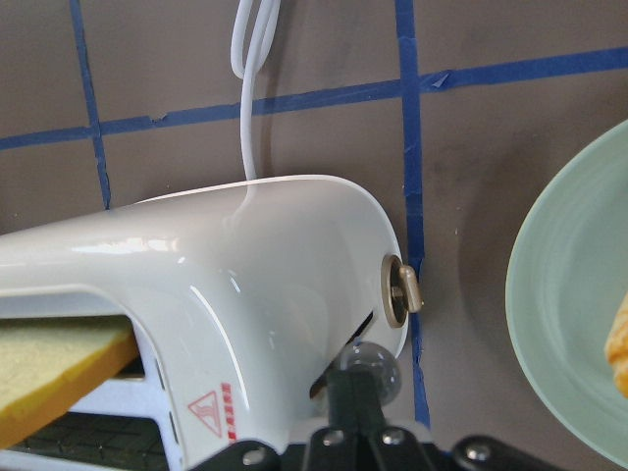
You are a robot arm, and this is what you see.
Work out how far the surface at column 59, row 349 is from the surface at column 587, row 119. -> It comes to 265 millimetres.
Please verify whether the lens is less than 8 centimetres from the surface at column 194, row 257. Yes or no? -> no
